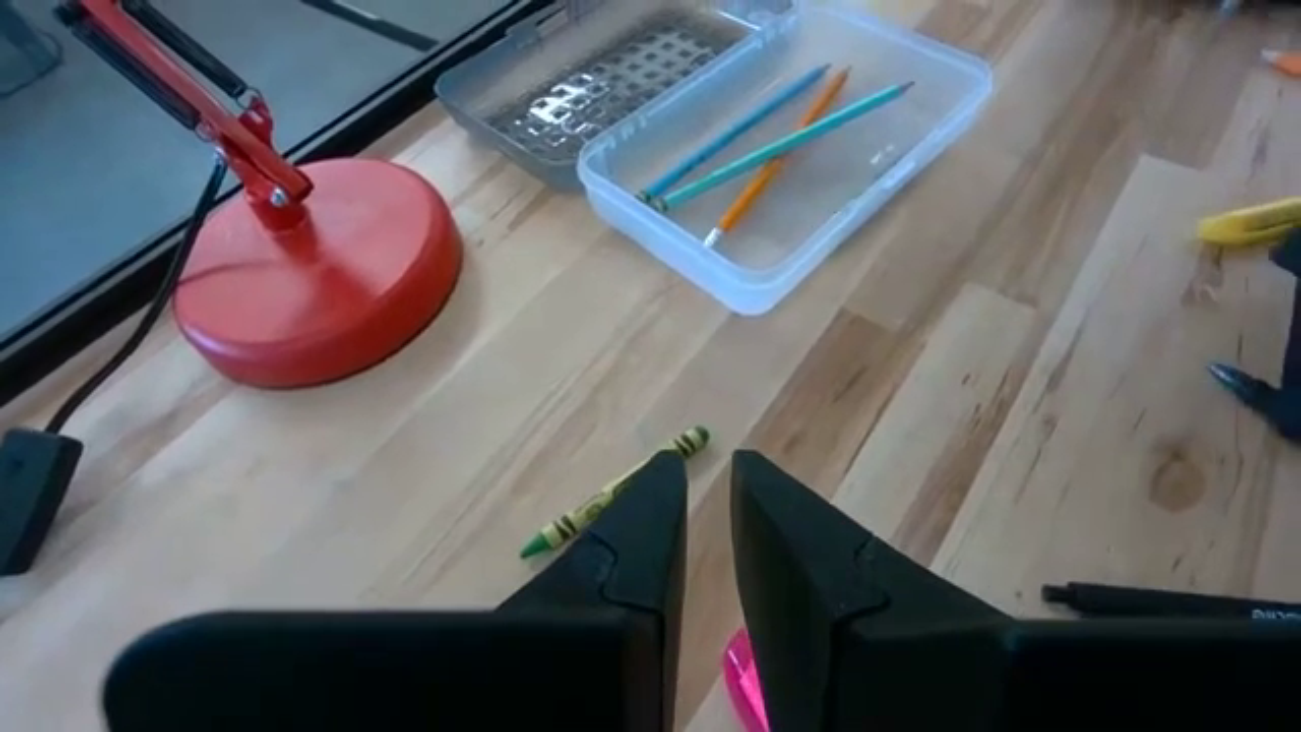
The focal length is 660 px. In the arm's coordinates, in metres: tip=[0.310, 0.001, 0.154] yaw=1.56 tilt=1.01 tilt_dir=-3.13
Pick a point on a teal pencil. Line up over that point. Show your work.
Teal pencil: pixel (883, 98)
Spot straight below the gripper: (702, 695)
Gap right in the image ≈ 0.123 m
Gap up in the image ≈ 0.321 m
Image right, in the arm's axes = (cos(yaw), sin(yaw)) = (cos(1.56), sin(1.56)) = (0.011, 1.000)
Image up, in the arm's axes = (-sin(yaw), cos(yaw)) = (-1.000, 0.011)
Move = gap right × image right + gap up × image up = 0.123 × (0.011, 1.000) + 0.321 × (-1.000, 0.011) = (-0.320, 0.127) m
Goal = tip + move = (0.310, 0.001) + (-0.320, 0.127) = (-0.010, 0.128) m
Distance to move = √((-0.320)² + 0.127²) = 0.344 m
Already lined up (within 0.02 m)? 0.344 ≥ 0.02, so no
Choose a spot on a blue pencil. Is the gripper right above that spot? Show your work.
Blue pencil: pixel (761, 112)
Spot straight below the gripper: (702, 695)
Gap right in the image ≈ 0.050 m
Gap up in the image ≈ 0.328 m
Image right, in the arm's axes = (cos(yaw), sin(yaw)) = (cos(1.56), sin(1.56)) = (0.011, 1.000)
Image up, in the arm's axes = (-sin(yaw), cos(yaw)) = (-1.000, 0.011)
Move = gap right × image right + gap up × image up = 0.050 × (0.011, 1.000) + 0.328 × (-1.000, 0.011) = (-0.327, 0.054) m
Goal = tip + move = (0.310, 0.001) + (-0.327, 0.054) = (-0.017, 0.055) m
Distance to move = √((-0.327)² + 0.054²) = 0.331 m
Lined up (within 0.02 m)? 0.331 ≥ 0.02, so no
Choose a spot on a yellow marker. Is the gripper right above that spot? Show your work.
Yellow marker: pixel (1257, 224)
Spot straight below the gripper: (702, 695)
Gap right in the image ≈ 0.292 m
Gap up in the image ≈ 0.211 m
Image right, in the arm's axes = (cos(yaw), sin(yaw)) = (cos(1.56), sin(1.56)) = (0.011, 1.000)
Image up, in the arm's axes = (-sin(yaw), cos(yaw)) = (-1.000, 0.011)
Move = gap right × image right + gap up × image up = 0.292 × (0.011, 1.000) + 0.211 × (-1.000, 0.011) = (-0.208, 0.294) m
Goal = tip + move = (0.310, 0.001) + (-0.208, 0.294) = (0.102, 0.295) m
Distance to move = √((-0.208)² + 0.294²) = 0.360 m
Lined up (within 0.02 m)? 0.360 ≥ 0.02, so no
